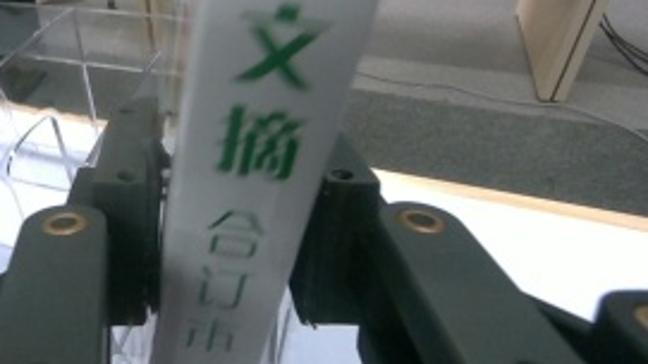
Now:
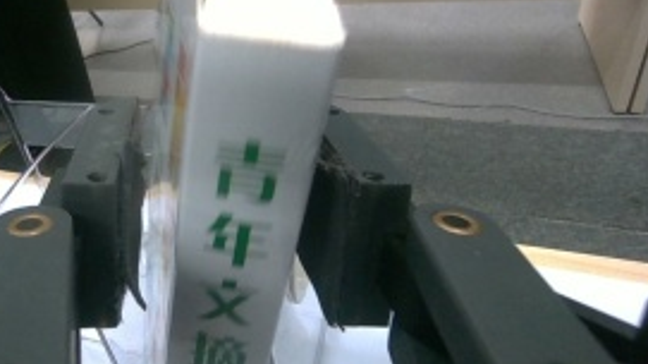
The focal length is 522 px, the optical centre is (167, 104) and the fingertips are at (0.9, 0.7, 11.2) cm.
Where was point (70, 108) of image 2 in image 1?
[34, 14]
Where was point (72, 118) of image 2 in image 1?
[39, 26]
